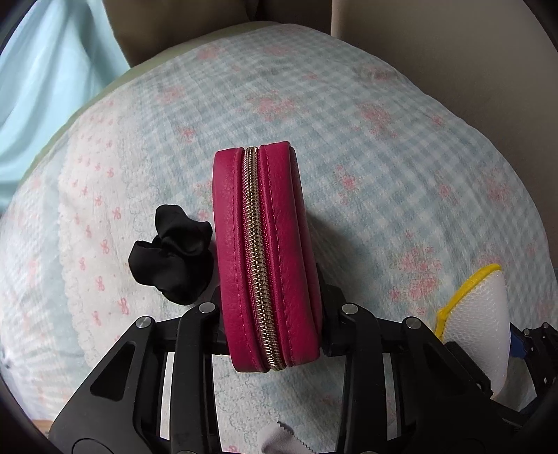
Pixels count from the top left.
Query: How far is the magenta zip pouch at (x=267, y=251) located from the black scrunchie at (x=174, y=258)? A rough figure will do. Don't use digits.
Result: seventy millimetres
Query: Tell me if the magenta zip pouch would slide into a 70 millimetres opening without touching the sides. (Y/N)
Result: Y
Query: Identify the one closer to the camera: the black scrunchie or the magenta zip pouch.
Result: the magenta zip pouch
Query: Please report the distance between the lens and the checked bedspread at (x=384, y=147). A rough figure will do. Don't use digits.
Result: one hundred eighty millimetres
